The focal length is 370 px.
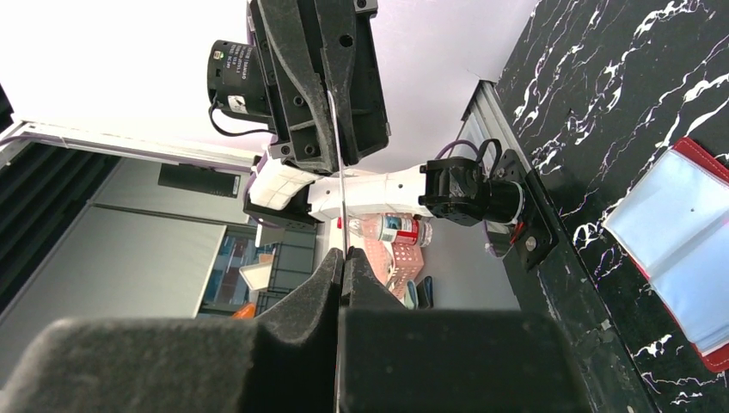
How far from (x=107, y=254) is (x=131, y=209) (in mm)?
466

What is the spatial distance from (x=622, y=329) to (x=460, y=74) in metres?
0.533

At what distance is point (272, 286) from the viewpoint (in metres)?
2.541

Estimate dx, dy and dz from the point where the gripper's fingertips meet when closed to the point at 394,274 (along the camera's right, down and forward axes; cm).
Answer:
(8.0, 14.0, 77.5)

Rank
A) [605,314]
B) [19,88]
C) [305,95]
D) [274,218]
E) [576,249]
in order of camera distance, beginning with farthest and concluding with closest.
[19,88] > [274,218] > [576,249] > [605,314] > [305,95]

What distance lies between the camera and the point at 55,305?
8.383ft

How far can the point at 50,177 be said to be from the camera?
2847mm

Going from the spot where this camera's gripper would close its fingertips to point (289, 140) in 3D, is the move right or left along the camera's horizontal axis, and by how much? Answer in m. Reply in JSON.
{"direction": "left", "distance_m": 0.042}

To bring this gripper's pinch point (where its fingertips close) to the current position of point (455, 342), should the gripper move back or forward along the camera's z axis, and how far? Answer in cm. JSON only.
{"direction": "back", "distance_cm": 11.7}

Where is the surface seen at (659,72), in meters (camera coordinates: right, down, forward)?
(0.282, -0.132, 0.352)

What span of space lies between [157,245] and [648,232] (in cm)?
332.9

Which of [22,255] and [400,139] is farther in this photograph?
[22,255]

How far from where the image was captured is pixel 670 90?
13.35 inches

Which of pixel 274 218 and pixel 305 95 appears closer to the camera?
pixel 305 95

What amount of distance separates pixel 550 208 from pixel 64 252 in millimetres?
3461

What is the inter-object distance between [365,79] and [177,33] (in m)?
0.574

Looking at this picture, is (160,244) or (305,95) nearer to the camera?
(305,95)

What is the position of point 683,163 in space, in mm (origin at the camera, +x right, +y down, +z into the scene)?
(256, -38, 297)

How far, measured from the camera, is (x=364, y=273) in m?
0.110

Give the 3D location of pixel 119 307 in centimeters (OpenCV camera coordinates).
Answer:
(-174.8, 69.3, 263.1)

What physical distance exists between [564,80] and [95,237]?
3465 millimetres

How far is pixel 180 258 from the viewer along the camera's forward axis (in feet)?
9.785

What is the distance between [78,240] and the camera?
2899 millimetres

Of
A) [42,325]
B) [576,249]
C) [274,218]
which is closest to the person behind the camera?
[576,249]

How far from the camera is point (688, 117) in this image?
0.319 meters

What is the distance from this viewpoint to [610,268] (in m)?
0.373

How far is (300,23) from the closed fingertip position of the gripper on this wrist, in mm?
136
